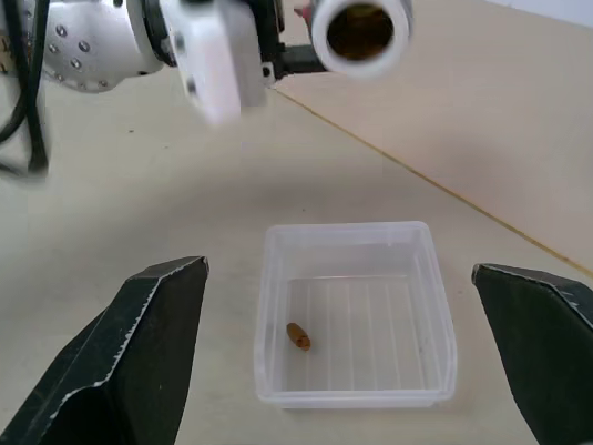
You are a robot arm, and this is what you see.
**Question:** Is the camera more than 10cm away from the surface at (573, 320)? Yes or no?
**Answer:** no

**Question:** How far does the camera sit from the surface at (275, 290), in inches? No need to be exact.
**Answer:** I'd say 11in.

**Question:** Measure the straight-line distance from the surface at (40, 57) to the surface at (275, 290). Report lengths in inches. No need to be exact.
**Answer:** approx 7in

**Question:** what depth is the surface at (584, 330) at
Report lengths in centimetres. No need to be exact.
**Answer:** Somewhere near 7cm.

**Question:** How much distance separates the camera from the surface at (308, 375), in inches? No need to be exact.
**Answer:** Roughly 10in from the viewpoint.

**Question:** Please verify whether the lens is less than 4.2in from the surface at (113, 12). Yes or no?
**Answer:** no

